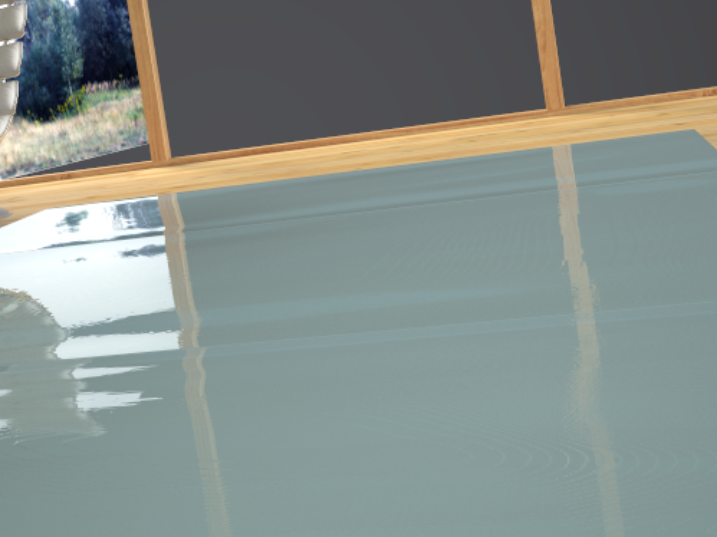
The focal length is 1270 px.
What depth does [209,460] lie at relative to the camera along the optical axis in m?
1.62

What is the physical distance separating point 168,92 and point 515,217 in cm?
325

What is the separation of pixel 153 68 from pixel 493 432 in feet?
15.5

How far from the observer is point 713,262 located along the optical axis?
2.37 metres

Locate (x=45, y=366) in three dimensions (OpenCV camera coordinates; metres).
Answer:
(-0.55, 0.18, 2.24)

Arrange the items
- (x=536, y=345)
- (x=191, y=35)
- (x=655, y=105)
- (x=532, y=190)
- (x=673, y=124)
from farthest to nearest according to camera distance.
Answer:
(x=191, y=35) → (x=655, y=105) → (x=673, y=124) → (x=532, y=190) → (x=536, y=345)

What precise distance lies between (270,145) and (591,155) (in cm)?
221

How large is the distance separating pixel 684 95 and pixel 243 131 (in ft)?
6.56

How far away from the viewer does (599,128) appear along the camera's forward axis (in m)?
4.97

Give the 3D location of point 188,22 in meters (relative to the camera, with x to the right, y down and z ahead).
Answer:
(-0.81, -1.17, 5.97)

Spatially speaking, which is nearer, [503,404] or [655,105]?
[503,404]

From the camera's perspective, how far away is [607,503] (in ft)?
4.38

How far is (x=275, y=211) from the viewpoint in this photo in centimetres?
388

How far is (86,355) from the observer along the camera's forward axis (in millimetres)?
2287

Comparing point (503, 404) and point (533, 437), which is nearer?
point (533, 437)

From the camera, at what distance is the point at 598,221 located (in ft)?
9.64

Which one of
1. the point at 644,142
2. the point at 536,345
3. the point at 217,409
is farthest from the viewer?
the point at 644,142

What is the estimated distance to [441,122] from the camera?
19.3 feet

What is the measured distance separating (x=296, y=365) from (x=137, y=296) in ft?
2.84

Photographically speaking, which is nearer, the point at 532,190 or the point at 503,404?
the point at 503,404

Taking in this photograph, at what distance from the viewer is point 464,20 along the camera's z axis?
578 cm

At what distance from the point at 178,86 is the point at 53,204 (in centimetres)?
122

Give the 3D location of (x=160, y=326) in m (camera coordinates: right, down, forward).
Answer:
(-0.38, 0.11, 2.45)
